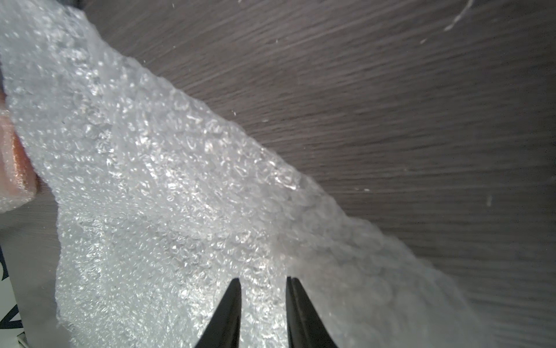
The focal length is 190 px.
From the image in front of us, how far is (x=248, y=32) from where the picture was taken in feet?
0.359

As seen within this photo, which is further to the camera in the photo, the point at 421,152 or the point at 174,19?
the point at 174,19

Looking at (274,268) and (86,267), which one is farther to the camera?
(86,267)

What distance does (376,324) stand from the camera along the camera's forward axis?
0.340 feet

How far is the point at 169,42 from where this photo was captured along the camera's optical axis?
13.7 cm

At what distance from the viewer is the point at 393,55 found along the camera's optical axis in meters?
0.083

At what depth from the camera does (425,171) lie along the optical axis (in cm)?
8.4

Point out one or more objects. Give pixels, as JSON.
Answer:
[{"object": "flat sheet", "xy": [180, 180]}]

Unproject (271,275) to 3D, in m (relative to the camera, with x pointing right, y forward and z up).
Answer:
(0.000, 0.130, -0.063)

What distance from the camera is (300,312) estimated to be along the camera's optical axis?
0.239ft

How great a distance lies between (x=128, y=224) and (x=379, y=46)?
22.2 centimetres

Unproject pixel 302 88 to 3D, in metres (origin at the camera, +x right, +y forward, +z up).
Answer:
(0.016, 0.101, 0.042)

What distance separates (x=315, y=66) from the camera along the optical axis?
0.097 m

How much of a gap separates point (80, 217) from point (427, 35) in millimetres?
319

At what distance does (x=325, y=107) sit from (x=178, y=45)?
0.110 m

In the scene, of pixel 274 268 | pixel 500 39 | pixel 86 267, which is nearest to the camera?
pixel 500 39

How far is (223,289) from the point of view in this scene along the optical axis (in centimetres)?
14.7

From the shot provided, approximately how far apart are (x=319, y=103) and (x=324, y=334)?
0.090 metres
